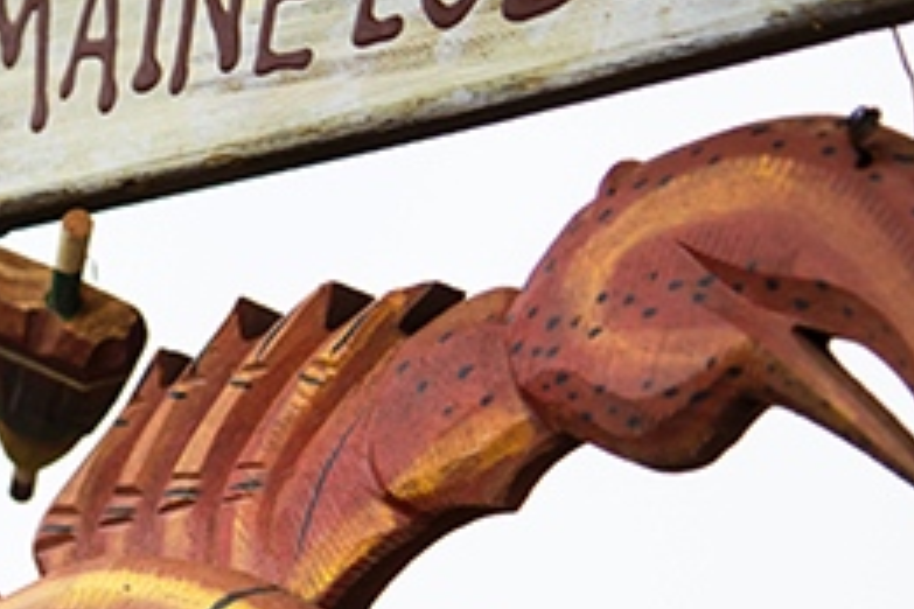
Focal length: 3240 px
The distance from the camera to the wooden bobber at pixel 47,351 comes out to 113.8 cm.
